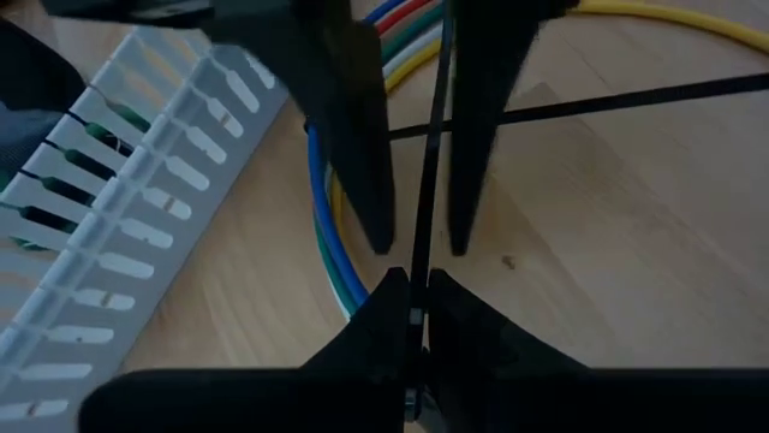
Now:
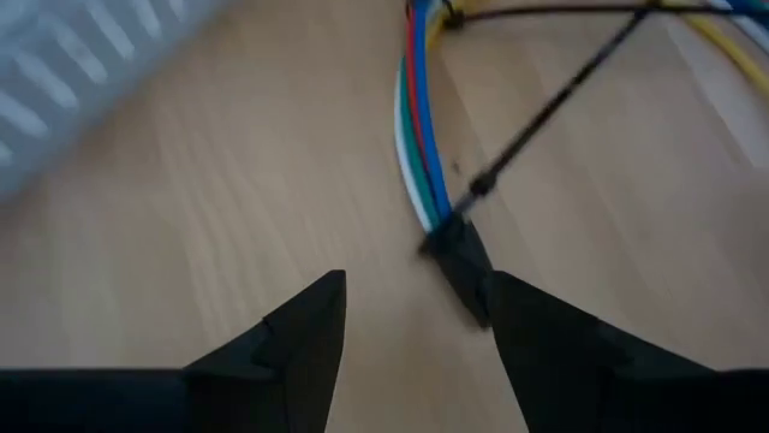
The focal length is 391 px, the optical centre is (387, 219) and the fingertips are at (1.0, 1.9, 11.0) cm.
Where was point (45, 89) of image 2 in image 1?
[83, 341]
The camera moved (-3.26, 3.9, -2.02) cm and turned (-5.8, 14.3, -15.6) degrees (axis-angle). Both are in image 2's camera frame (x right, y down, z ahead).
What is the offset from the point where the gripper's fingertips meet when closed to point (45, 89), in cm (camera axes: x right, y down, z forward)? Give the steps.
In image 1: (83, 341)
Lens distortion: small
Without the rotation = (83, 341) rotated by (5.8, -14.3, 15.6) degrees = (-132, 204)
Disparity in x = -132 - 45 = -177 px
Pixels from centre = -132 - 387 = -519 px
Depth = (focal length * move right - pixels from centre * move ahead) / disparity = (391 * (-3.26) - (-519) * (-2.02)) / (-177) = (-1274.66 - 1048.38) / (-177) = -2323.04 / (-177) = 13.1 cm
Right of the camera = (x - centre x) * depth / focal length = (45 - 387) * 13.1 / 391 = -11.5 cm
Down from the camera = (y - centre y) * depth / focal length = (89 - 219) * 13.1 / 391 = -4.4 cm
Offset = (right, down, depth) - fingertips = (-11.5, -4.4, 13.1) - (1.0, 1.9, 11.0) = (-12.5, -6.3, 2.1) cm
Is that point where the fingertips would close? no
